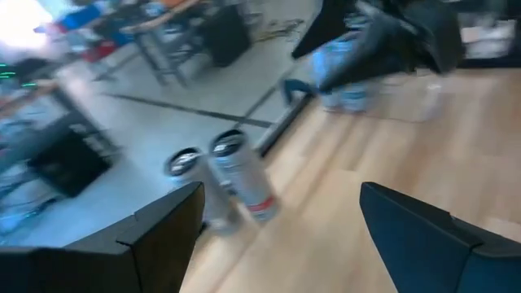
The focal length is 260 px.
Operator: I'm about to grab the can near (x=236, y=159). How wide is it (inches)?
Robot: 2.0 in
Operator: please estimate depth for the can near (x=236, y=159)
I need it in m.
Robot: 0.349 m
